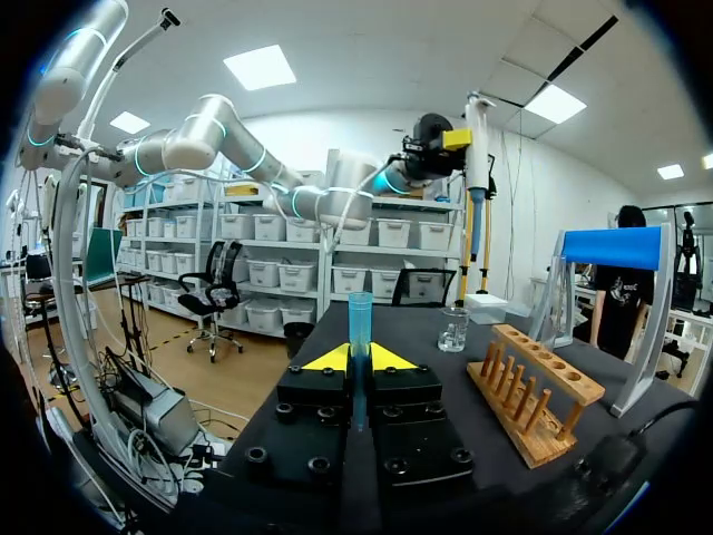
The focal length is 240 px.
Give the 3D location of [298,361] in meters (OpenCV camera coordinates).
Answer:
(-0.108, 0.172, 0.366)

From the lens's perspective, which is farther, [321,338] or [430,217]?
[430,217]

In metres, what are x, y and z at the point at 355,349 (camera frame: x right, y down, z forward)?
(-0.002, 0.042, 0.107)

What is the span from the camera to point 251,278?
6.628 ft

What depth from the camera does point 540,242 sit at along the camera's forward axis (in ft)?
7.669

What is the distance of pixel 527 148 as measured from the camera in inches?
90.17

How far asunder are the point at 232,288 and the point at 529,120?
11.985 feet

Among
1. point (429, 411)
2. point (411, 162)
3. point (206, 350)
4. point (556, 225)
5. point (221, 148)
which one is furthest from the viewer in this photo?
point (556, 225)

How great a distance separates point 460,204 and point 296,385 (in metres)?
2.057

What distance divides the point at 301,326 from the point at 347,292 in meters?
0.485

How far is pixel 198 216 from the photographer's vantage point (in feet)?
6.446

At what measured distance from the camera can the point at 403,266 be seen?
211.3cm

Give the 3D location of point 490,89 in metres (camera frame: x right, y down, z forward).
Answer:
(1.308, -1.727, 1.627)

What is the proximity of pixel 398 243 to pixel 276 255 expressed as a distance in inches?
50.88

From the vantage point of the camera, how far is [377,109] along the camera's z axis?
2373 millimetres

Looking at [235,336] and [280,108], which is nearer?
[235,336]

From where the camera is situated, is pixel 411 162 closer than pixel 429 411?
No

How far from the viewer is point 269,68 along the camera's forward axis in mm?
1542

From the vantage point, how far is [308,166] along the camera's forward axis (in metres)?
2.441

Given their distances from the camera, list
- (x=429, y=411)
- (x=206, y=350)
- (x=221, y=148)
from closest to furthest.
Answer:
(x=429, y=411)
(x=221, y=148)
(x=206, y=350)

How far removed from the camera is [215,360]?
1498 mm

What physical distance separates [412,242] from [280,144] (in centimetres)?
192.2

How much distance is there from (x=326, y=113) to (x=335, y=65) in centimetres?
80.1
